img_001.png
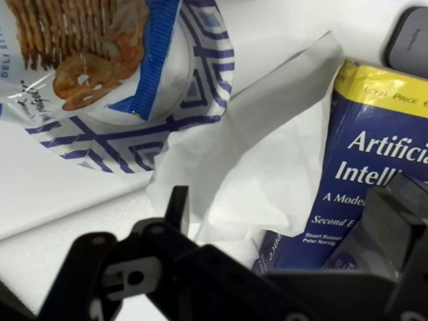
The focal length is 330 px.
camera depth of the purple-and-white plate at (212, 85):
22.0 centimetres.
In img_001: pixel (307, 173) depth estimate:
22.1 centimetres.
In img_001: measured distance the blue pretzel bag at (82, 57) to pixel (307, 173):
15.4 centimetres.
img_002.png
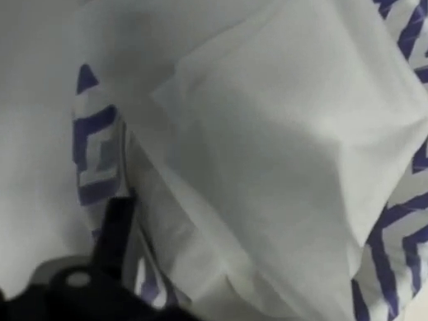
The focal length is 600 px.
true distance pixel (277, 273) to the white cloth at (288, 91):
5.6 centimetres.
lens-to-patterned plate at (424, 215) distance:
22.2 centimetres.
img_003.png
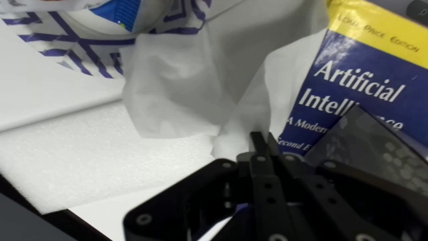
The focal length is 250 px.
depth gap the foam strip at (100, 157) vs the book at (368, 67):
6.9 centimetres.
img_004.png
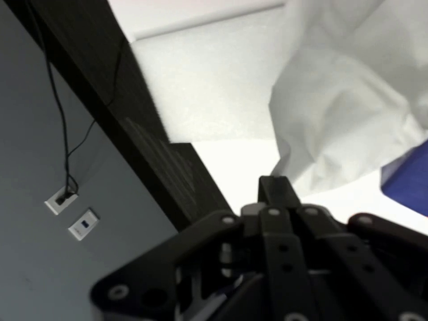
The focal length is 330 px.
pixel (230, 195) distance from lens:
40.1 centimetres.
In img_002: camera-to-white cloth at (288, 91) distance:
18.8 centimetres.
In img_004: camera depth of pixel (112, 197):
147.3 centimetres.
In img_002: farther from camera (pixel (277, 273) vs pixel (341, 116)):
Pixel (341, 116).
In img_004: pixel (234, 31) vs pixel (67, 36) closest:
Pixel (234, 31).
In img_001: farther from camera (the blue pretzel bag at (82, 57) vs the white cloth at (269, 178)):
The white cloth.
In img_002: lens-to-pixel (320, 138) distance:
19.6 centimetres.
